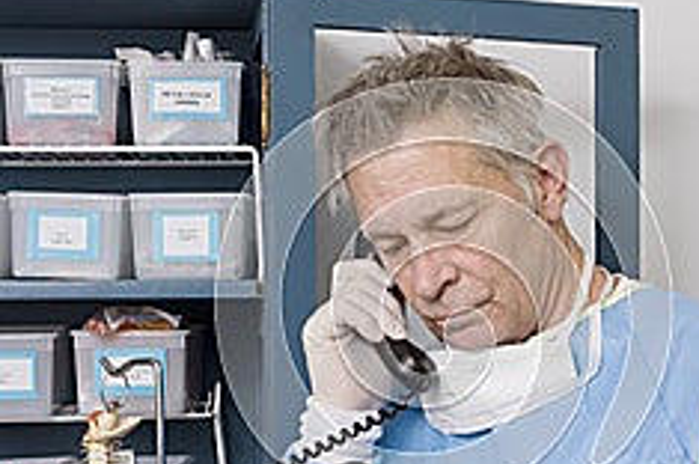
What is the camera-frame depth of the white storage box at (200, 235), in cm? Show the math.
Edges: (130, 235), (255, 235)
Actual size parallel to the image plane ≈ 14.2 cm
Size in pixels = 255 - 130 = 125 px
Focal length ≈ 1870 px
Depth = focal length * actual size / size in pixels = 1870 * 14.2 / 125 = 212.4 cm
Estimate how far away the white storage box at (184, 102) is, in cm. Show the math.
Edges: (129, 102), (241, 102)
Actual size parallel to the image plane ≈ 12.7 cm
Size in pixels = 241 - 129 = 112 px
Depth = focal length * actual size / size in pixels = 1870 * 12.7 / 112 = 212.0 cm
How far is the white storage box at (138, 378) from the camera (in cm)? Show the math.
Edges: (74, 374), (200, 374)
Actual size parallel to the image plane ≈ 14.7 cm
Size in pixels = 200 - 74 = 126 px
Depth = focal length * actual size / size in pixels = 1870 * 14.7 / 126 = 218.2 cm
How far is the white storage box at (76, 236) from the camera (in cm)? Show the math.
Edges: (10, 236), (129, 236)
Actual size parallel to the image plane ≈ 13.6 cm
Size in pixels = 129 - 10 = 119 px
Depth = focal length * actual size / size in pixels = 1870 * 13.6 / 119 = 213.7 cm
